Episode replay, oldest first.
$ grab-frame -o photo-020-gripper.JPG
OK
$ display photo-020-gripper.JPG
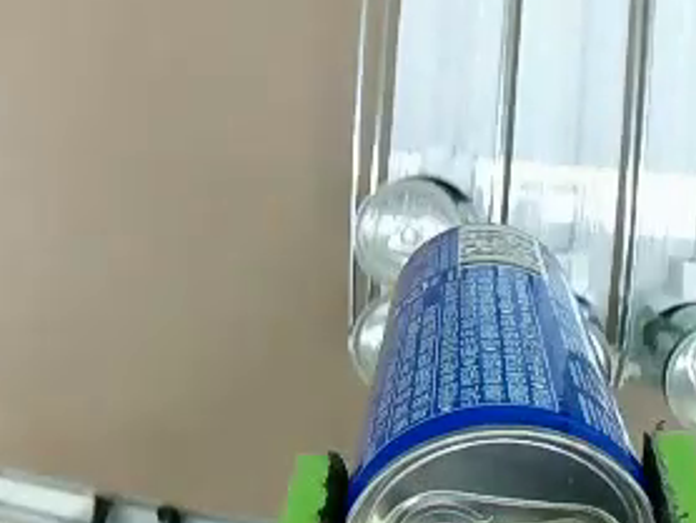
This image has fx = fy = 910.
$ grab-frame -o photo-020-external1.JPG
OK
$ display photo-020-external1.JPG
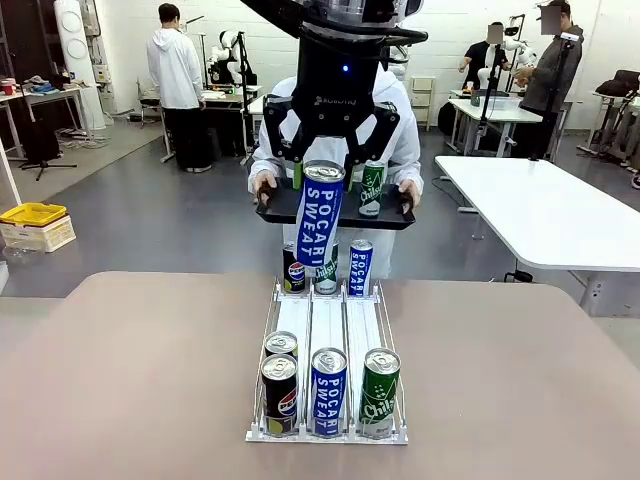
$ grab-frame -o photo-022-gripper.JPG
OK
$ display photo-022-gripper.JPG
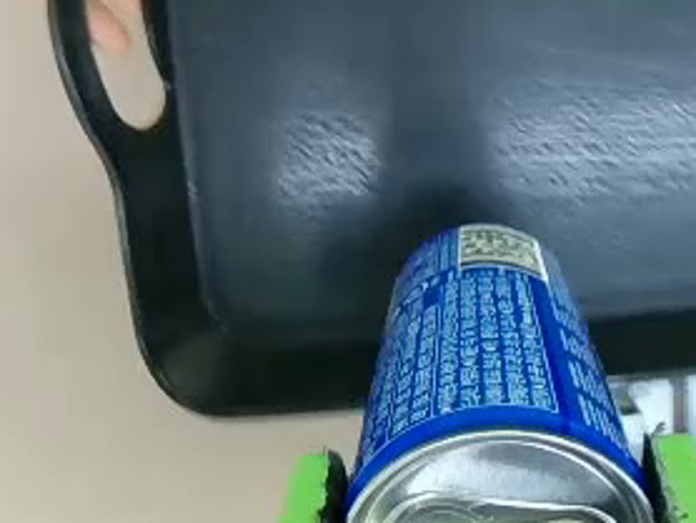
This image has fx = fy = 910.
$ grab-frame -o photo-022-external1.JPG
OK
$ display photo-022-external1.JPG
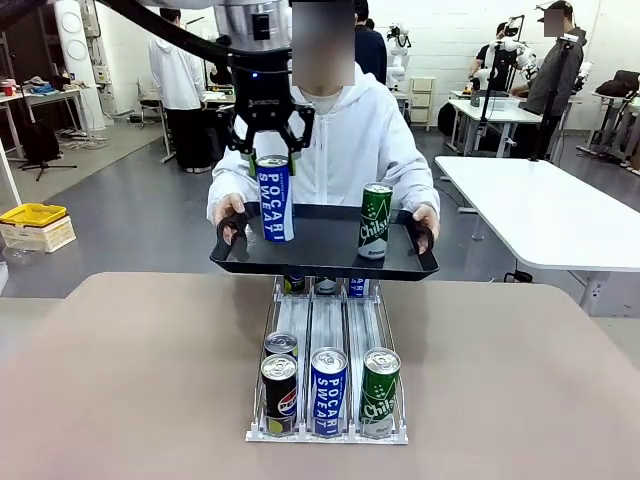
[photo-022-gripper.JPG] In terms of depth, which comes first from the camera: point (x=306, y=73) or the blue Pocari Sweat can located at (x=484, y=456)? The blue Pocari Sweat can located at (x=484, y=456) is in front.
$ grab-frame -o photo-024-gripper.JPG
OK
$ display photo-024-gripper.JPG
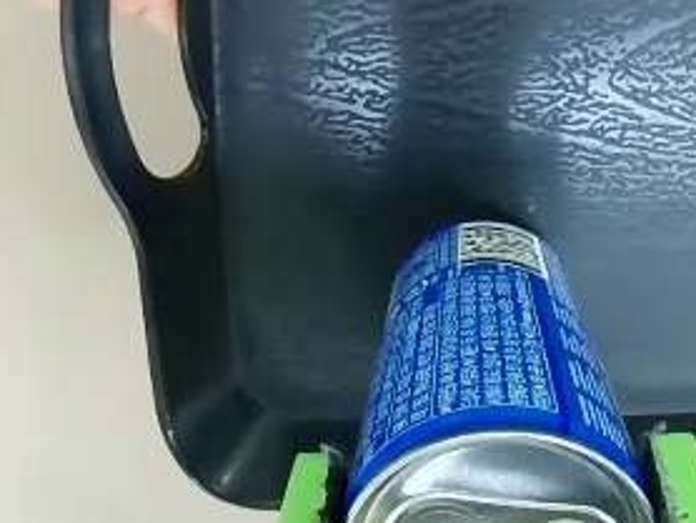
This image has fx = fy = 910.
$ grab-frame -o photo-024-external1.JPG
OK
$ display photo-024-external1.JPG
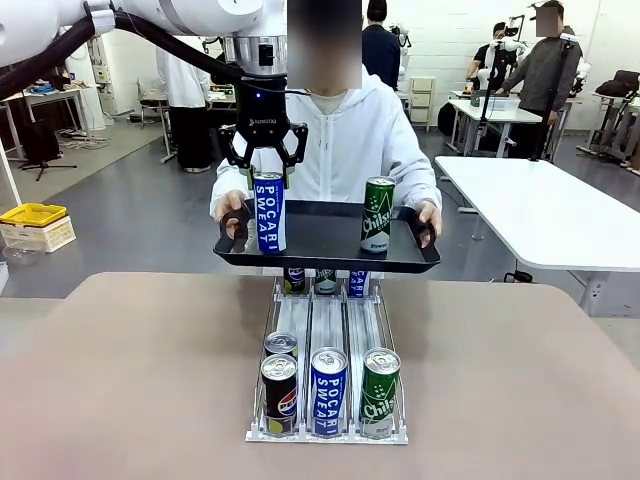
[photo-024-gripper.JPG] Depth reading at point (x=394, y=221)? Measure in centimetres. About 32.4 centimetres from the camera.
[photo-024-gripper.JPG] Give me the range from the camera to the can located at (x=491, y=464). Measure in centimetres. 12.5 centimetres from the camera.
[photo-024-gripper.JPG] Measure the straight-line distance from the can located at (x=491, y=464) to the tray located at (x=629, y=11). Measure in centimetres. About 21.9 centimetres, straight-line.
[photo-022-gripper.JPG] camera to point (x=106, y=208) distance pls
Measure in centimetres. Point (x=106, y=208) sits about 52.0 centimetres away.
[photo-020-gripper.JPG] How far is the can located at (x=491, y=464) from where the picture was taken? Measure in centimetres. Looks like 12.3 centimetres.
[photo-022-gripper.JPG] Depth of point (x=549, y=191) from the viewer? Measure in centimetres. Looks like 31.2 centimetres.
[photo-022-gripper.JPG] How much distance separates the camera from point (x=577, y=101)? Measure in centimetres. The depth is 30.5 centimetres.
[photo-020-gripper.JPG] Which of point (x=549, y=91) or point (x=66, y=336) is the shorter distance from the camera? The closer one is point (x=549, y=91).
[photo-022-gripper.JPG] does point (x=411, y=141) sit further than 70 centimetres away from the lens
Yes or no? No.
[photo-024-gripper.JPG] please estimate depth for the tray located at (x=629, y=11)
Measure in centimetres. The depth is 29.5 centimetres.
